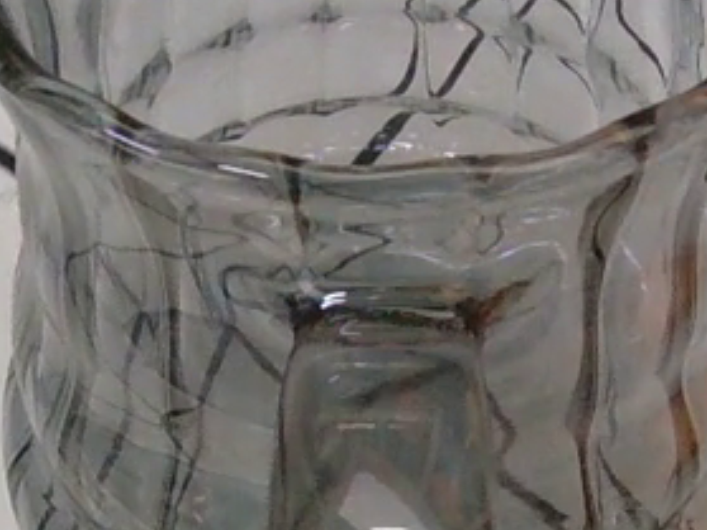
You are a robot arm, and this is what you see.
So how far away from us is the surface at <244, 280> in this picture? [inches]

3.2 inches

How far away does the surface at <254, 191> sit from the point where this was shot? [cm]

7.4 centimeters

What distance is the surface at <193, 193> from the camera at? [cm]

7.5 centimeters

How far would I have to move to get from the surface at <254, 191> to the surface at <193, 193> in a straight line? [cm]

0.5 centimeters

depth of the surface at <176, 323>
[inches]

3.4 inches

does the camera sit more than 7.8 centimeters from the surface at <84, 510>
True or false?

True

